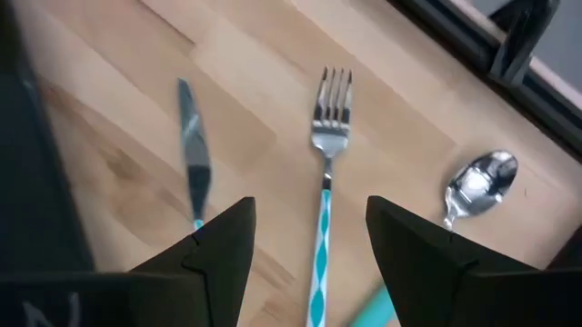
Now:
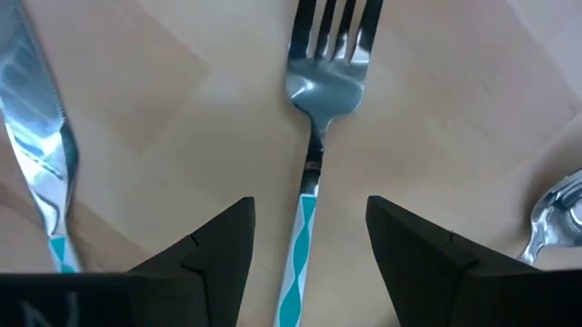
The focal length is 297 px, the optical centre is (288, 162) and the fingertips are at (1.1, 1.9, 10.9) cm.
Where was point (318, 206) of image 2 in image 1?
[333, 196]
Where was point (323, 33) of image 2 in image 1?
[327, 115]
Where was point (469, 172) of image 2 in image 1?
[407, 176]
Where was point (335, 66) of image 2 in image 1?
[334, 129]
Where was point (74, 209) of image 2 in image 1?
[205, 206]
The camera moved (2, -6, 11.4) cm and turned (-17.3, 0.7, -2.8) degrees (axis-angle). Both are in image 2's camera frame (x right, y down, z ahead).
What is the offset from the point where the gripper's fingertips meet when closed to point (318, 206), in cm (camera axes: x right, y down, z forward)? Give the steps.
Same point in image 1: (333, 196)
Lens distortion: small
Corrected for the turn = (333, 196) rotated by (17.3, -0.7, 2.8) degrees = (330, 108)
Shift in y = 108 − 206 = -98 px
Pixels from centre = 108 − 162 = -54 px
Depth = (focal length × move down − pixels from centre × move ahead) ÷ shift = (297 × (-6) − (-54) × 11.4) ÷ (-98) = (-1782 − (-615.6)) ÷ (-98) = -1166.4 ÷ (-98) = 11.9 cm
Right of the camera = (x − centre x) × depth ÷ focal length = (318 − 288) × 11.9 ÷ 297 = 1.2 cm
Down from the camera = (y − centre y) × depth ÷ focal length = (206 − 162) × 11.9 ÷ 297 = 1.8 cm
From the fingertips = (right, down, depth) − fingertips = (1.2, 1.8, 11.9) − (1.1, 1.9, 10.9) = (0.1, -0.1, 1.0) cm
Would closing now pinch that exact spot? maybe
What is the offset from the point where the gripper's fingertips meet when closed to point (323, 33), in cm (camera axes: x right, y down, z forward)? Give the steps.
Same point in image 1: (327, 115)
Lens distortion: small, but the point shifts too little to triangulate reliably
Depth ≈ 10.7 cm
Right of the camera = (x − centre x) × depth ÷ focal length = (323 − 288) × 10.7 ÷ 297 = 1.3 cm
Down from the camera = (y − centre y) × depth ÷ focal length = (33 − 162) × 10.7 ÷ 297 = -4.6 cm
From the fingertips = (right, down, depth) − fingertips = (1.3, -4.6, 10.7) − (1.1, 1.9, 10.9) = (0.2, -6.5, -0.2) cm
Would closing now pinch that exact spot? no
